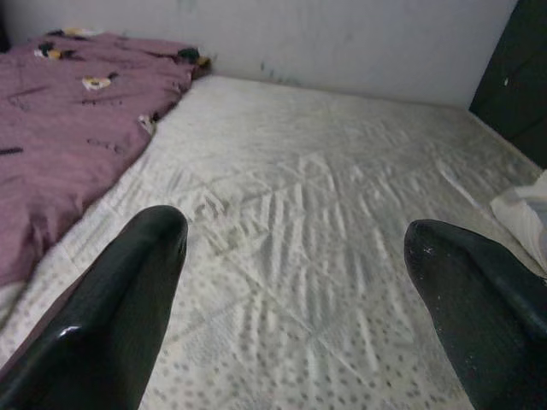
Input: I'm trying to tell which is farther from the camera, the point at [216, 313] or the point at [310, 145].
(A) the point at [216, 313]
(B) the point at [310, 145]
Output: (B) the point at [310, 145]
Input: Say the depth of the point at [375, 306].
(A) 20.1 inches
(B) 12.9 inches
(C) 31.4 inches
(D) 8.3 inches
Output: (A) 20.1 inches
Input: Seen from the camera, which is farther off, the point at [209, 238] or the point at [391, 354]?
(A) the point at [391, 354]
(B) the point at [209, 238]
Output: (B) the point at [209, 238]
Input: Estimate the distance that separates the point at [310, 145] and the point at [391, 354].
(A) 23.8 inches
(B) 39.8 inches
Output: (A) 23.8 inches
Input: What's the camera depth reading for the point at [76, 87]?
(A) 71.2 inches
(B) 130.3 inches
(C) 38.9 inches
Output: (C) 38.9 inches
